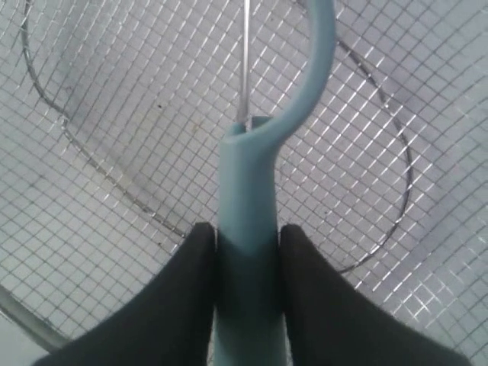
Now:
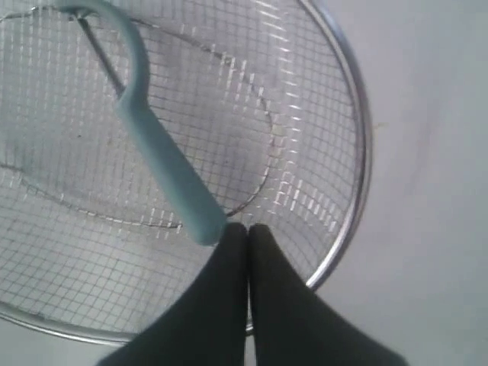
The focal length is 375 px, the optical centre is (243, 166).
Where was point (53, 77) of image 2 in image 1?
[164, 28]
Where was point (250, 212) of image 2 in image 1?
hidden
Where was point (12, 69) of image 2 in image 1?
out of view
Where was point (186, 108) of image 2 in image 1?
[312, 138]
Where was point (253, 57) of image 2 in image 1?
[427, 117]
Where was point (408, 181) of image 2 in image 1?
out of view
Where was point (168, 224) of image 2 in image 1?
hidden
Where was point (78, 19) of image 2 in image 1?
out of view
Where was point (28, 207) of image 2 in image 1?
[61, 163]
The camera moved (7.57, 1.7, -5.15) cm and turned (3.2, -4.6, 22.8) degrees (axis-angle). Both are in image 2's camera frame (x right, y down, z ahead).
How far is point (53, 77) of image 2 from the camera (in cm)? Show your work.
Match in image 1: (164, 28)
Lens distortion: small
With the camera's turn undone = (164, 28) rotated by (-3.2, 4.6, -22.8) degrees = (154, 87)
Shift in x = 154 - 53 = 101 px
Pixels from centre = 154 - 243 = -89 px
Depth = (focal length * move right - pixels from centre * move ahead) / shift = (375 * 7.57 - (-89) * (-5.15)) / 101 = (2838.75 - 458.35) / 101 = 2380.4 / 101 = 23.6 cm
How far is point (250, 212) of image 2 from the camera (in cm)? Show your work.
Match in image 1: hidden, so can't triangulate
Estimated depth ≈ 23.4 cm
